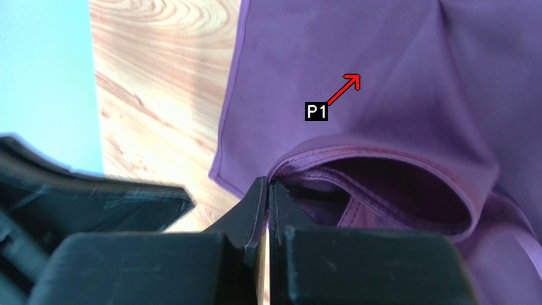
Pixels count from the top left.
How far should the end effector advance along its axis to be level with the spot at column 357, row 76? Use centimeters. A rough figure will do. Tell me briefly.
Something like 7 centimetres.
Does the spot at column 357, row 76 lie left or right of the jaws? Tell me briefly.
Right for the spot at column 357, row 76.
